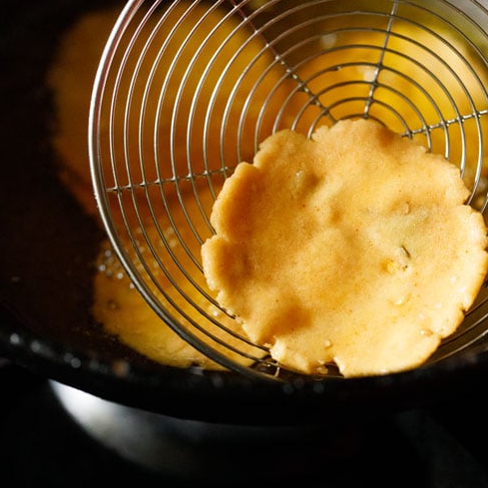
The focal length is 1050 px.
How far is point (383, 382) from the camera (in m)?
0.235
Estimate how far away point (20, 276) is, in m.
0.300
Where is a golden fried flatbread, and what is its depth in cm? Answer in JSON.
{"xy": [345, 248], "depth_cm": 29.7}
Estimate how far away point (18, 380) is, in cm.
31.6
